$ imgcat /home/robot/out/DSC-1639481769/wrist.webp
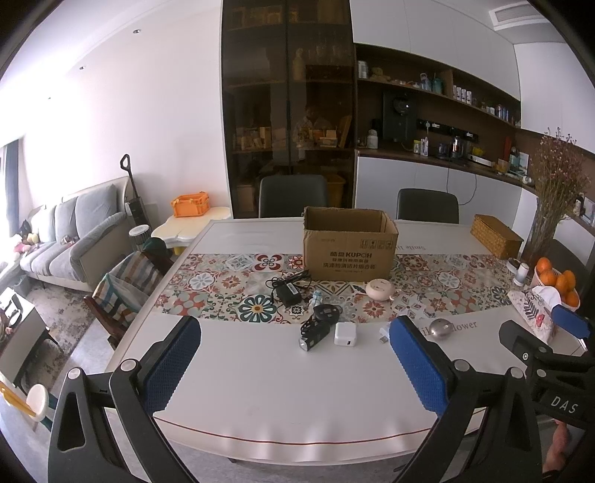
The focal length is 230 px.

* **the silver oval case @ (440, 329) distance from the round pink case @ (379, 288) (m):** 0.18
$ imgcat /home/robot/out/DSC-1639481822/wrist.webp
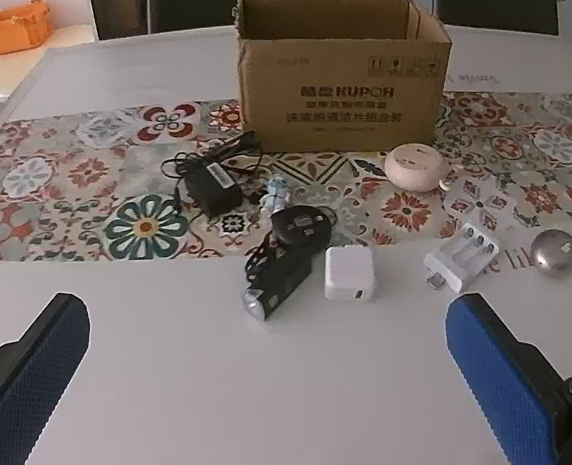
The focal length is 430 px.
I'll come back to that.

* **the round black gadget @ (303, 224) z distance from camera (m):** 0.41
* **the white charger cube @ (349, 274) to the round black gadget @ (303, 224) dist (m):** 0.07
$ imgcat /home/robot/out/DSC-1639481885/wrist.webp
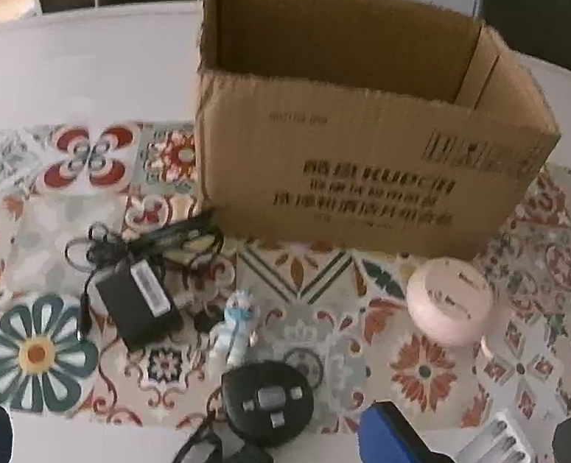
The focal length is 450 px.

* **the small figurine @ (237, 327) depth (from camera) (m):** 0.29
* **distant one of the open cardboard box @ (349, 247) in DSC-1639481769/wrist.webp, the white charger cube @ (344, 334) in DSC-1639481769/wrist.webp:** open cardboard box
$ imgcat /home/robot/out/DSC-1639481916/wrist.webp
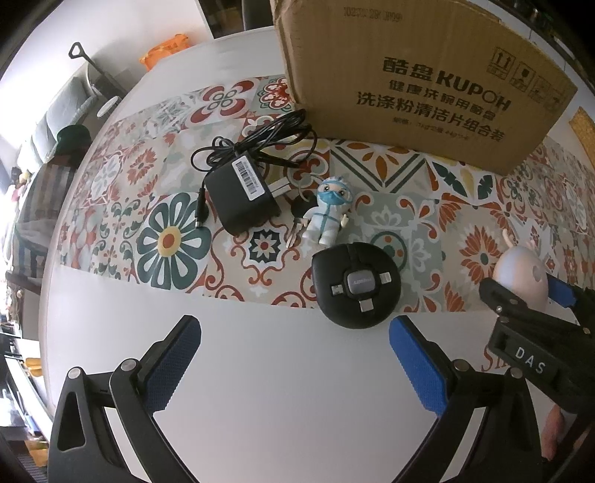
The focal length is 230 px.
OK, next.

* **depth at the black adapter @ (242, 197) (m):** 0.15
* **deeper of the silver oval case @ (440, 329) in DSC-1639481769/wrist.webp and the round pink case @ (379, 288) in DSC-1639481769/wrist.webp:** round pink case
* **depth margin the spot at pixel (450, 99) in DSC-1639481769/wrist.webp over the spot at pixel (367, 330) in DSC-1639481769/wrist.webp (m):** 0.67
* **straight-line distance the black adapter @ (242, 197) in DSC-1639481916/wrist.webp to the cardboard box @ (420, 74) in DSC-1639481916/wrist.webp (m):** 0.15
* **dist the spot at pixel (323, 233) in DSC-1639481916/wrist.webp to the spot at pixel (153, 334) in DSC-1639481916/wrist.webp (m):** 0.17
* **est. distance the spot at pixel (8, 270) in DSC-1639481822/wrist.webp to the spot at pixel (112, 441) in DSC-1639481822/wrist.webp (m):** 0.22
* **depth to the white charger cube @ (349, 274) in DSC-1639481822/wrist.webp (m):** 0.36
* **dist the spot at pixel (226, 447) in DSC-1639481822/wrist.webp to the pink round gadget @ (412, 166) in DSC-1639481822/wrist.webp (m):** 0.33
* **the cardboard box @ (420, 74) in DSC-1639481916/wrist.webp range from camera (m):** 0.10
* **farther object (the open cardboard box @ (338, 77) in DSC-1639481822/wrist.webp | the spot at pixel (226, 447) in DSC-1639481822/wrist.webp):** open cardboard box @ (338, 77) in DSC-1639481822/wrist.webp
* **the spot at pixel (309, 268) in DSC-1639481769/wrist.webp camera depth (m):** 0.58
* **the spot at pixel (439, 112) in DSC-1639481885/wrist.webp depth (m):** 0.24
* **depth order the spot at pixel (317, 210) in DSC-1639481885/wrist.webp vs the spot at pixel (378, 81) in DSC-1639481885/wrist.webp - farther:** spot at pixel (378, 81) in DSC-1639481885/wrist.webp
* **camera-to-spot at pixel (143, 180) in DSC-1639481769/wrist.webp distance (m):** 1.80
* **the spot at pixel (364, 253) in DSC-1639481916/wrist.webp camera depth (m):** 0.13
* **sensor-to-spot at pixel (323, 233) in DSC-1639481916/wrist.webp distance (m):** 0.15
